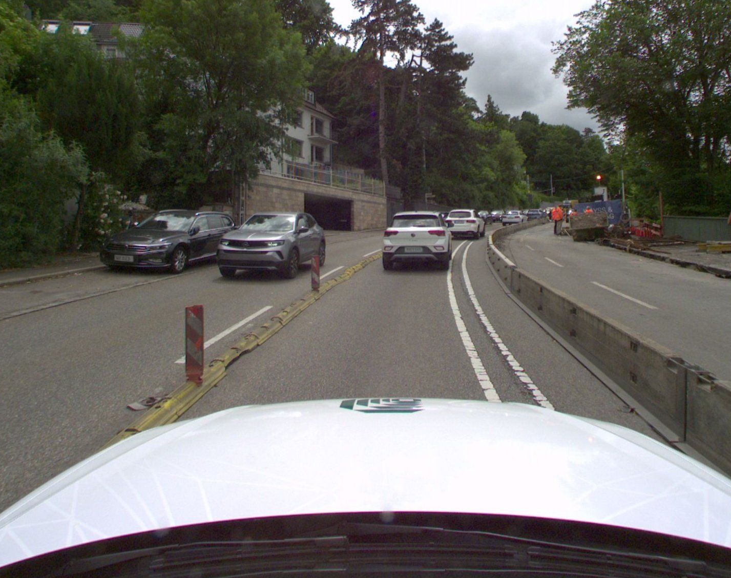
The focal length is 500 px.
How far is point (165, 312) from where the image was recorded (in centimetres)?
768

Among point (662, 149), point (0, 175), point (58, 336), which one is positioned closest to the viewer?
point (58, 336)

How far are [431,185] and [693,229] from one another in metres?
27.8

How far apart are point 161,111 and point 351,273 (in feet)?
48.9

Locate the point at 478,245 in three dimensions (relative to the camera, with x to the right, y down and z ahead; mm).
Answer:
(4952, -1906, 21595)

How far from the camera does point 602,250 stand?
19.0 metres

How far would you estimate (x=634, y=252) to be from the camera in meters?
18.5

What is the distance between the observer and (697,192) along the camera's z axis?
22.8m

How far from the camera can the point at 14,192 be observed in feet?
35.8

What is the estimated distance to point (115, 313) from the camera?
7.54 metres

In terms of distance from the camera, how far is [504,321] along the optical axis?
7.05 metres

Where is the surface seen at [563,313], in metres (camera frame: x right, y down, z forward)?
(2.39, 0.27, 6.05)

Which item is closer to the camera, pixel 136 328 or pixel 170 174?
pixel 136 328

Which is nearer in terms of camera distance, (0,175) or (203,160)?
(0,175)

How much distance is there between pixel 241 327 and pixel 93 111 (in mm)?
9211

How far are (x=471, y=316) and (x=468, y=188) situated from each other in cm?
5132

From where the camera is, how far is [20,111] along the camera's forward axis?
38.9 feet

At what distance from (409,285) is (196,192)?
14.5 meters

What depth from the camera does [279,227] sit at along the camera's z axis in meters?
13.9

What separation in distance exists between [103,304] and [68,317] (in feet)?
3.31

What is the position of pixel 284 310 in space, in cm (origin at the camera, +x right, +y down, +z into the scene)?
(-121, 29, 760)

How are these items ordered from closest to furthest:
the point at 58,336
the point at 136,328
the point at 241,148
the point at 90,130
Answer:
the point at 58,336, the point at 136,328, the point at 90,130, the point at 241,148

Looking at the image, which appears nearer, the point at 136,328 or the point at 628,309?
the point at 136,328
